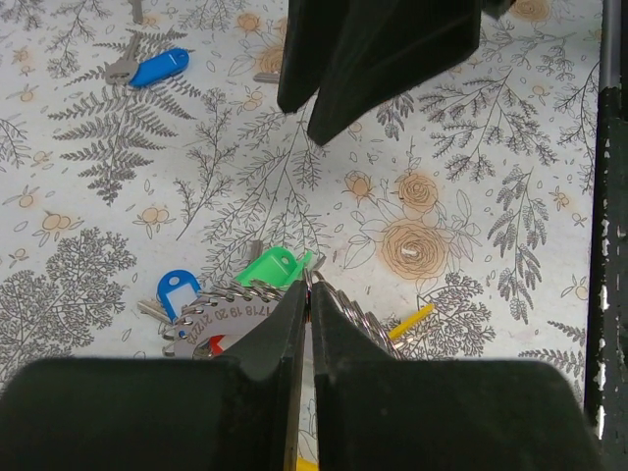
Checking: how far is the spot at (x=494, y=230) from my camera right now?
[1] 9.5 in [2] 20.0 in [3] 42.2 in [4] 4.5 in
[1] 9.5 in
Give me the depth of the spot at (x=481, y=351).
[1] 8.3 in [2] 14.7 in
[1] 8.3 in
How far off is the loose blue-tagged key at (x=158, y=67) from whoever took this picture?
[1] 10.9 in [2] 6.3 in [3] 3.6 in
[1] 10.9 in
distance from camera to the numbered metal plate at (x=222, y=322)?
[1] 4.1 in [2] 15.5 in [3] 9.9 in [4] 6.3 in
[4] 6.3 in
